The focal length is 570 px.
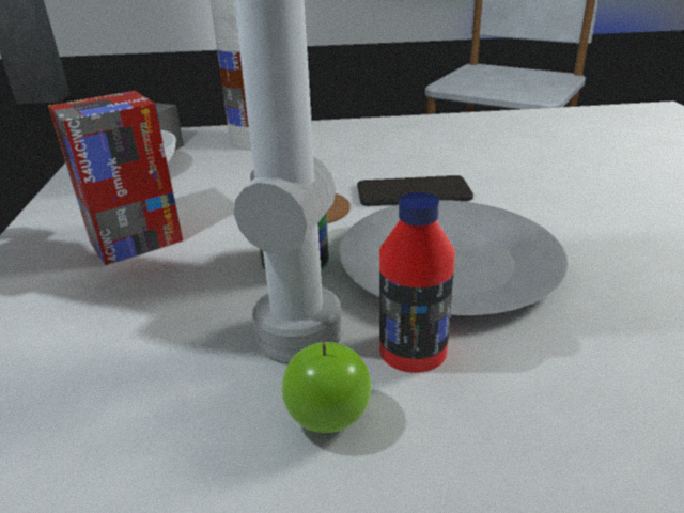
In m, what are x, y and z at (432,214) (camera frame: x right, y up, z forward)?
(0.066, 0.031, 0.409)

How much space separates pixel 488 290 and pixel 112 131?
16.10 inches

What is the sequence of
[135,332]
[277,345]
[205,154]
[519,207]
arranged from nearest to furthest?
1. [277,345]
2. [135,332]
3. [519,207]
4. [205,154]

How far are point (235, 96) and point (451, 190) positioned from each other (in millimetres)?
377

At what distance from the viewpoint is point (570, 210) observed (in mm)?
709

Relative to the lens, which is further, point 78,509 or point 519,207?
point 519,207

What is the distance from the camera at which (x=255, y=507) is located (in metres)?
0.365

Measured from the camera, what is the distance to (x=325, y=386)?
0.382m

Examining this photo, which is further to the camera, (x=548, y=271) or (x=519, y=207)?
(x=519, y=207)

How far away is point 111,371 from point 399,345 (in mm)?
243

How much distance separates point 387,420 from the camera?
0.422m

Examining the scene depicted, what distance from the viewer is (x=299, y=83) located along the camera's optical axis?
1.254 feet

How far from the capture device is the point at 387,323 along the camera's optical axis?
1.489 ft

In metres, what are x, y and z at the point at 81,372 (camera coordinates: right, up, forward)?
(-0.219, -0.098, 0.482)

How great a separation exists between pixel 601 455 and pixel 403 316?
0.553ft

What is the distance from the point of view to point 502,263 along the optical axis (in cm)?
59.8

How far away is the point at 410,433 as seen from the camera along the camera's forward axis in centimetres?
41.1
